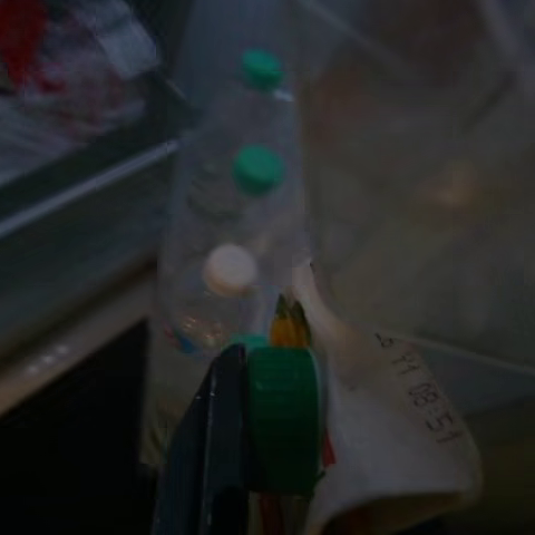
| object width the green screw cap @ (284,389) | 0.013 m. |
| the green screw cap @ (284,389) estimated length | 0.026 m. |
